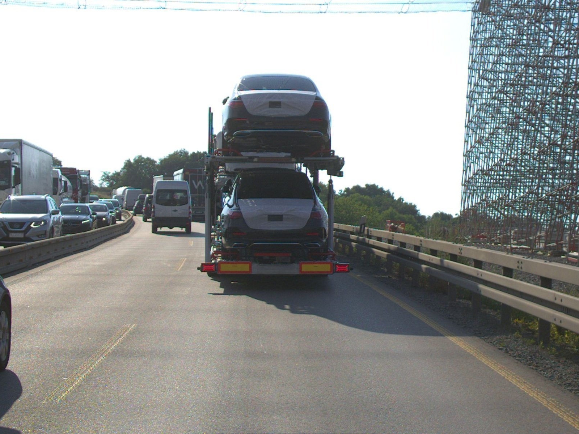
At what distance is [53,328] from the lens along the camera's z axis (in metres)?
14.6

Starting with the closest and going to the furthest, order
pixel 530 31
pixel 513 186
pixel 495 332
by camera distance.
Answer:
pixel 495 332, pixel 530 31, pixel 513 186

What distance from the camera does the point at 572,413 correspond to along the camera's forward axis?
9.08m

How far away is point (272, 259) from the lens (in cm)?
2226

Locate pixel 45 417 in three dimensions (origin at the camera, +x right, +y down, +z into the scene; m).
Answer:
(-1.72, 1.41, 8.74)

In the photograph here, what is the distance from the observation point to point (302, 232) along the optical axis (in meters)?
20.5

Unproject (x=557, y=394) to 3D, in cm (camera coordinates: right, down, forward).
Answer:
(215, 141, 992)

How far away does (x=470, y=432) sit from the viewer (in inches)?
327

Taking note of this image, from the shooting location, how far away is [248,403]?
9.19 m

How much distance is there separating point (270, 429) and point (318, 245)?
12.3 meters

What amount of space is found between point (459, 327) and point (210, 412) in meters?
6.59

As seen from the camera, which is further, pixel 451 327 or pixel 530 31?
pixel 530 31

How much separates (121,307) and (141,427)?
9212 mm

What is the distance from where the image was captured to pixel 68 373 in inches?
428

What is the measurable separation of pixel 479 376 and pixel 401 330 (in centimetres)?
394

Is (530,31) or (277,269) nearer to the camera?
(277,269)

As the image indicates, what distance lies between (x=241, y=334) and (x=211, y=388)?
3985 mm

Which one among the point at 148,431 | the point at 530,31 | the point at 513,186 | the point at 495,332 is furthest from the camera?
the point at 513,186

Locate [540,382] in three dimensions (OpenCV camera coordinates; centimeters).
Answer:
(215, 141, 1062)

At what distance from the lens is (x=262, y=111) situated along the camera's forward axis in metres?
20.4

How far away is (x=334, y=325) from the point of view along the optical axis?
15.4 meters

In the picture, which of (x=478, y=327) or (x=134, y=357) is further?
(x=478, y=327)

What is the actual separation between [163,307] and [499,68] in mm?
60040
